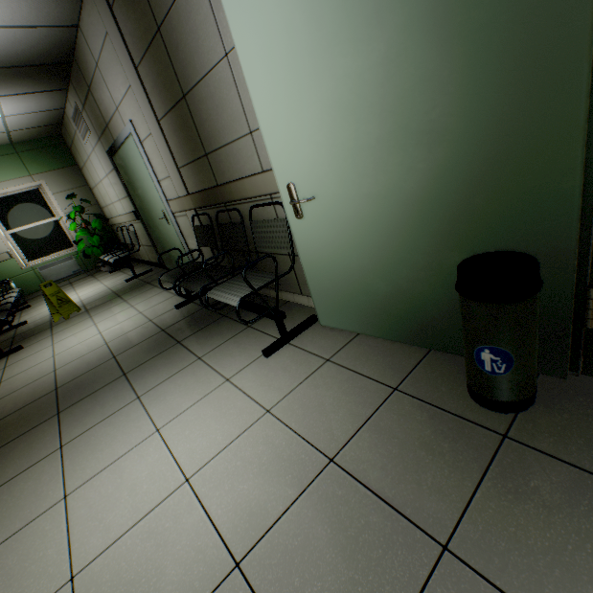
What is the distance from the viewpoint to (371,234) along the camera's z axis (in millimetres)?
1639

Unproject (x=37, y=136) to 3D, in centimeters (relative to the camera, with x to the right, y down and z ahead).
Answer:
(-591, -366, 701)

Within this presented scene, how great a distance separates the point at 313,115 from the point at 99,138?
17.7 ft

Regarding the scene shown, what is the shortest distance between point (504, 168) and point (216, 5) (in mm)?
2027

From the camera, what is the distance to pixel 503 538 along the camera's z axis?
947mm

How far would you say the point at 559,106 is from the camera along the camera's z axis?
942 mm

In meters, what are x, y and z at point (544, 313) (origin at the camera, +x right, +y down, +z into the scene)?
(1.03, 0.07, 1.26)

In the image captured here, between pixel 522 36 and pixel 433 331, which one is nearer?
pixel 522 36

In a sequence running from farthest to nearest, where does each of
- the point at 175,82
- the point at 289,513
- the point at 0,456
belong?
the point at 175,82 → the point at 0,456 → the point at 289,513

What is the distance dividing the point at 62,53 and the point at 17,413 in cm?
451

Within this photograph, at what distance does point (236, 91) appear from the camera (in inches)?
85.1

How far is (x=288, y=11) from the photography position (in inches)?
53.5

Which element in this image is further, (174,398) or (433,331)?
(174,398)

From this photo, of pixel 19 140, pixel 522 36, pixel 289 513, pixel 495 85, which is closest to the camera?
pixel 522 36

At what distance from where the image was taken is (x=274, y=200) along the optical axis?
2436mm

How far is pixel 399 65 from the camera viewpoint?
118 cm

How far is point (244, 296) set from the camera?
2.10 metres

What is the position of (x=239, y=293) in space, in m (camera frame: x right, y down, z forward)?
(-0.41, -0.02, 2.21)

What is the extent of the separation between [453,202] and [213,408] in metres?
1.71

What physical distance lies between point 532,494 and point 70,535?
74.5 inches

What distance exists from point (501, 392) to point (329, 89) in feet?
5.02

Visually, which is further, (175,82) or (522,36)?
(175,82)

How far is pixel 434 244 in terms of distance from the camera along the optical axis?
4.69 feet
